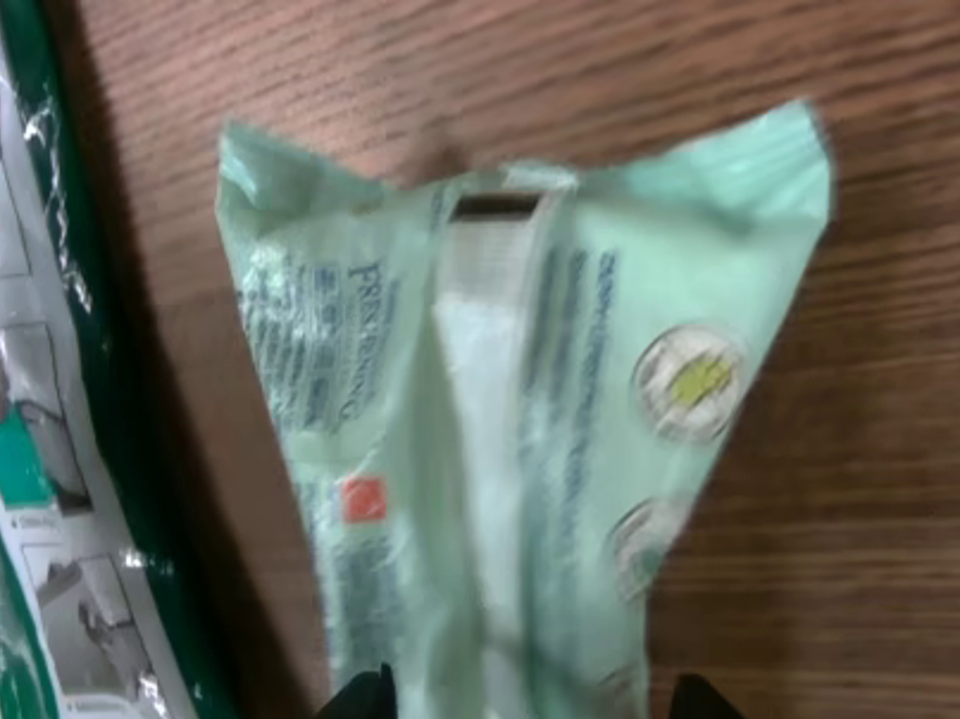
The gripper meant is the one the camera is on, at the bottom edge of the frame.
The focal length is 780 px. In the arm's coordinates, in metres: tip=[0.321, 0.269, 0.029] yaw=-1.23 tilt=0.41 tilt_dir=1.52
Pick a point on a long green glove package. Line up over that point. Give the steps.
Long green glove package: pixel (515, 317)
Spot straight below the gripper: (547, 682)
Offset right in the image ≈ -0.003 m
Offset up in the image ≈ 0.048 m
Image right, in the arm's axes = (cos(yaw), sin(yaw)) = (cos(-1.23), sin(-1.23)) = (0.334, -0.942)
Image up, in the arm's axes = (-sin(yaw), cos(yaw)) = (0.942, 0.334)
Move = offset right · image right + offset up · image up = -0.003 · (0.334, -0.942) + 0.048 · (0.942, 0.334) = (0.044, 0.019) m
Target = tip + move = (0.321, 0.269) + (0.044, 0.019) = (0.365, 0.288) m
Length of the move = √(0.044² + 0.019²) = 0.048 m
Already lined up (within 0.02 m)? 0.048 ≥ 0.02, so no
